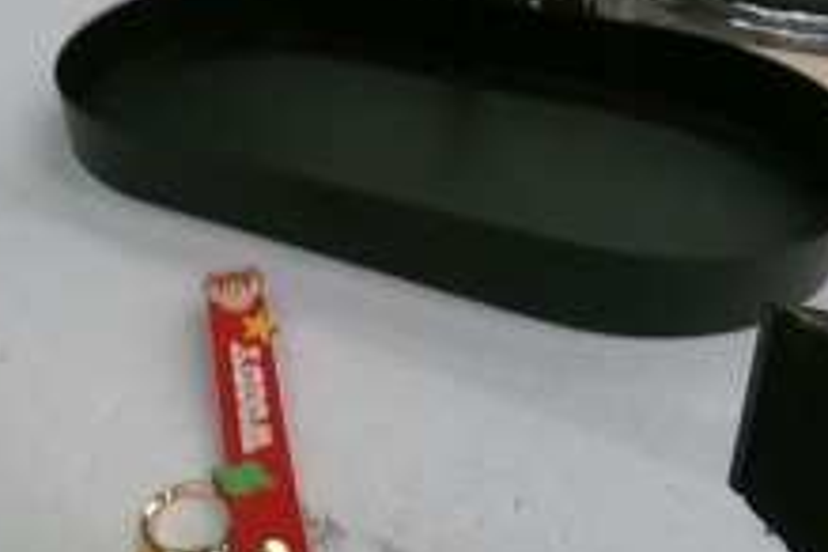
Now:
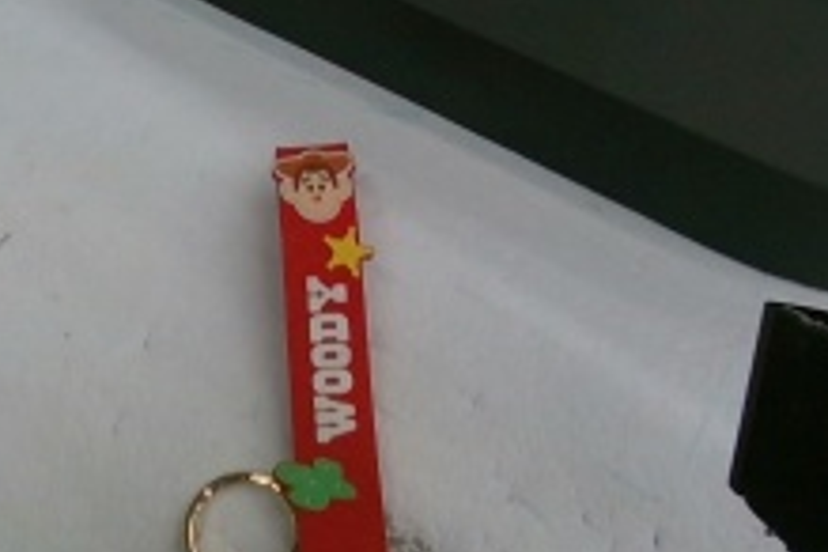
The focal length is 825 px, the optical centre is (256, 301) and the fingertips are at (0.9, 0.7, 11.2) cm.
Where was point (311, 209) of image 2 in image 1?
[231, 304]
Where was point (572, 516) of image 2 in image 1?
[448, 494]
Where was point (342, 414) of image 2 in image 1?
[261, 432]
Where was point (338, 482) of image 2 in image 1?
[260, 476]
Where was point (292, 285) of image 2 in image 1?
[219, 350]
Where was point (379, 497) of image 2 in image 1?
[294, 488]
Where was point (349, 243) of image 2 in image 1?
[260, 321]
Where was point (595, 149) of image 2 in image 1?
[436, 255]
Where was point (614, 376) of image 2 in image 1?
[471, 402]
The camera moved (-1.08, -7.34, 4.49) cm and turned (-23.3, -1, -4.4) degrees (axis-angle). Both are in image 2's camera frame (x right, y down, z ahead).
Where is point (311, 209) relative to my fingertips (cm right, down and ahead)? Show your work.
In image 1: (231, 304)
Lens distortion: small
With the camera's turn undone = (231, 304) rotated by (23.3, 1, 4.4) degrees = (258, -52)
Shift in y = -52 − 209 = -261 px
Pixels from centre = -52 − 301 = -353 px
Depth = (focal length × move down − pixels from centre × move ahead) / shift = (825 × (-7.34) − (-353) × 4.49) / (-261) = (-6055.5 − (-1584.97)) / (-261) = -4470.53 / (-261) = 17.1 cm
Right of the camera = (x − centre x) × depth / focal length = (311 − 256) × 17.1 / 825 = 1.1 cm
Down from the camera = (y − centre y) × depth / focal length = (209 − 301) × 17.1 / 825 = -1.9 cm
Offset = (right, down, depth) − fingertips = (1.1, -1.9, 17.1) − (0.9, 0.7, 11.2) = (0.2, -2.6, 5.9) cm
Would closing now pinch that exact spot? no
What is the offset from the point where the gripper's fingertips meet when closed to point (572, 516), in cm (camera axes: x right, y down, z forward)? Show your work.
In image 1: (448, 494)
Lens distortion: small
With the camera's turn undone = (448, 494) rotated by (23.3, 1, 4.4) degrees = (458, 169)
Shift in y = 169 − 516 = -347 px
Pixels from centre = 169 − 301 = -132 px
Depth = (focal length × move down − pixels from centre × move ahead) / shift = (825 × (-7.34) − (-132) × 4.49) / (-347) = (-6055.5 − (-592.68)) / (-347) = -5462.82 / (-347) = 15.7 cm
Right of the camera = (x − centre x) × depth / focal length = (572 − 256) × 15.7 / 825 = 6.0 cm
Down from the camera = (y − centre y) × depth / focal length = (516 − 301) × 15.7 / 825 = 4.1 cm
Offset = (right, down, depth) − fingertips = (6.0, 4.1, 15.7) − (0.9, 0.7, 11.2) = (5.1, 3.4, 4.5) cm
Would closing now pinch that exact spot? no
